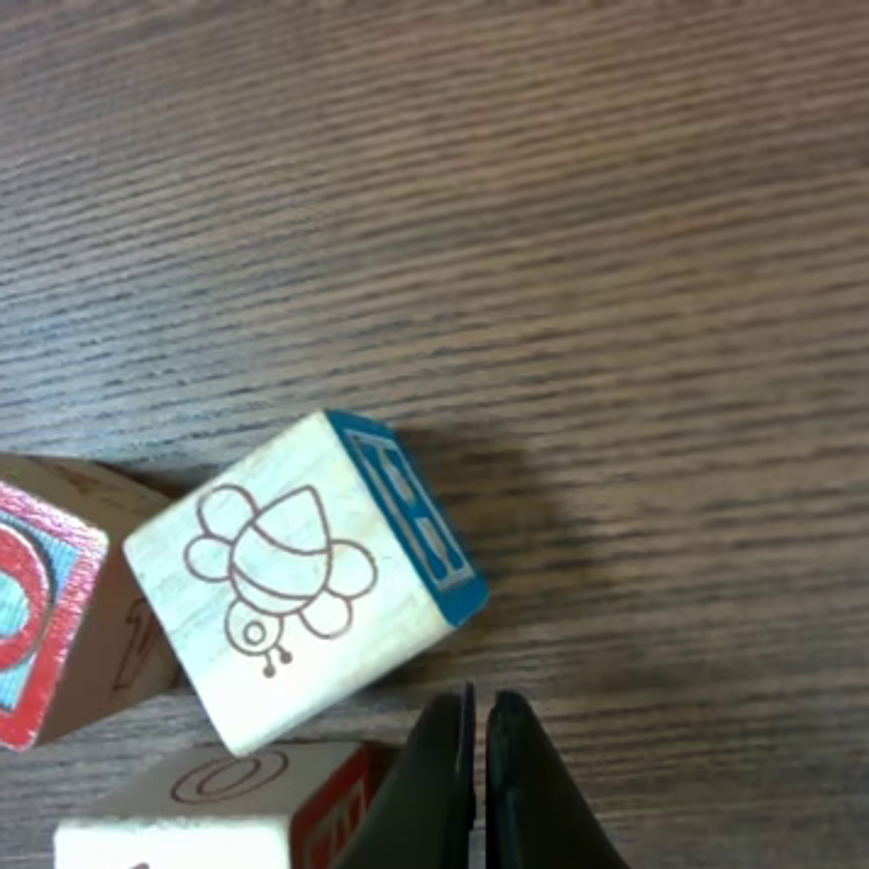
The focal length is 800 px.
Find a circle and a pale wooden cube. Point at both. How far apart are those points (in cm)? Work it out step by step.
Circle: pixel (223, 779), depth ≈ 10.4 cm
Pale wooden cube: pixel (303, 569), depth ≈ 9.0 cm
Gap across the image ≈ 3.3 cm
Depth gap = 10.4 - 9.0 = 1.4 cm
Distance = sqrt(gap across the image^2 + depth gap^2) = sqrt(3.3^2 + 1.4^2) = 3.6 cm
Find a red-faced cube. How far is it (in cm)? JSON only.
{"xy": [6, 626], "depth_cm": 9.7}
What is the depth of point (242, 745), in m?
0.09
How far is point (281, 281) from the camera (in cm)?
12.6
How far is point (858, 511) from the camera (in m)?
0.11
